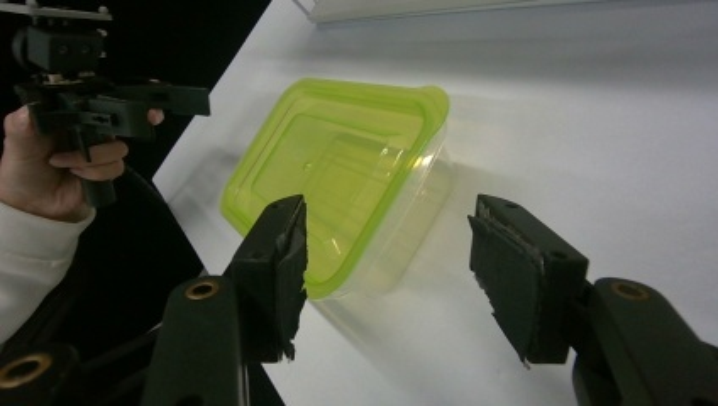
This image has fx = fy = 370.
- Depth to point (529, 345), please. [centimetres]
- About 7.4 cm.
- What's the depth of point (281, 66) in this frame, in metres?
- Looks like 0.418 m.
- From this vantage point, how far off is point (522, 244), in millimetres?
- It's 76 mm away.
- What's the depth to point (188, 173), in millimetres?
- About 460 mm from the camera.
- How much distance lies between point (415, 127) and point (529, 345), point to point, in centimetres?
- Close to 11.2 cm.
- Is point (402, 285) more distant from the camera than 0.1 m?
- Yes
